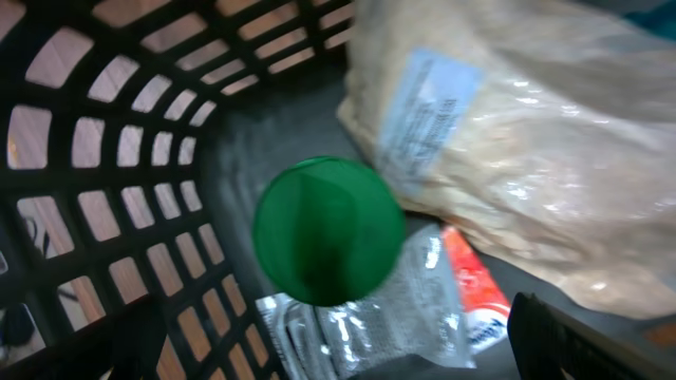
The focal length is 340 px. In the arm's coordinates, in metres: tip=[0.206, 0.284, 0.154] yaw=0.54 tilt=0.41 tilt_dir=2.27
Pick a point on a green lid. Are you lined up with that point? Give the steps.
Green lid: at (330, 233)
Going straight down, the gripper lands at: (344, 263)
Gap right in the picture ≈ -0.006 m
Gap up in the picture ≈ 0.013 m
Picture right, in the arm's axes = (cos(yaw), sin(yaw)) = (cos(0.54), sin(0.54)) = (0.858, 0.514)
Picture up, in the arm's axes = (-sin(yaw), cos(yaw)) = (-0.514, 0.858)
Move = gap right × picture right + gap up × picture up = -0.006 × (0.858, 0.514) + 0.013 × (-0.514, 0.858) = (-0.012, 0.008) m
Target = tip + move = (0.206, 0.284) + (-0.012, 0.008) = (0.194, 0.292) m
Length of the move = √((-0.012)² + 0.008²) = 0.014 m
Lined up (within 0.02 m)? 0.014 < 0.02, so yes
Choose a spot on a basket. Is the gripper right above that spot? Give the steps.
Basket: at (130, 74)
Going straight down, the gripper lands at: (344, 263)
Gap right in the picture ≈ -0.089 m
Gap up in the picture ≈ 0.079 m
Picture right, in the arm's axes = (cos(yaw), sin(yaw)) = (cos(0.54), sin(0.54)) = (0.858, 0.514)
Picture up, in the arm's axes = (-sin(yaw), cos(yaw)) = (-0.514, 0.858)
Move = gap right × picture right + gap up × picture up = -0.089 × (0.858, 0.514) + 0.079 × (-0.514, 0.858) = (-0.117, 0.022) m
Target = tip + move = (0.206, 0.284) + (-0.117, 0.022) = (0.089, 0.306) m
Length of the move = √((-0.117)² + 0.022²) = 0.119 m
Lined up (within 0.02 m)? 0.119 ≥ 0.02, so no
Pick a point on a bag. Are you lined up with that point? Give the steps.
Bag: at (508, 110)
Going straight down, the gripper lands at: (344, 263)
Gap right in the picture ≈ 0.070 m
Gap up in the picture ≈ 0.066 m
Picture right, in the arm's axes = (cos(yaw), sin(yaw)) = (cos(0.54), sin(0.54)) = (0.858, 0.514)
Picture up, in the arm's axes = (-sin(yaw), cos(yaw)) = (-0.514, 0.858)
Move = gap right × picture right + gap up × picture up = 0.070 × (0.858, 0.514) + 0.066 × (-0.514, 0.858) = (0.026, 0.093) m
Target = tip + move = (0.206, 0.284) + (0.026, 0.093) = (0.232, 0.377) m
Length of the move = √(0.026² + 0.093²) = 0.097 m
Lined up (within 0.02 m)? 0.097 ≥ 0.02, so no
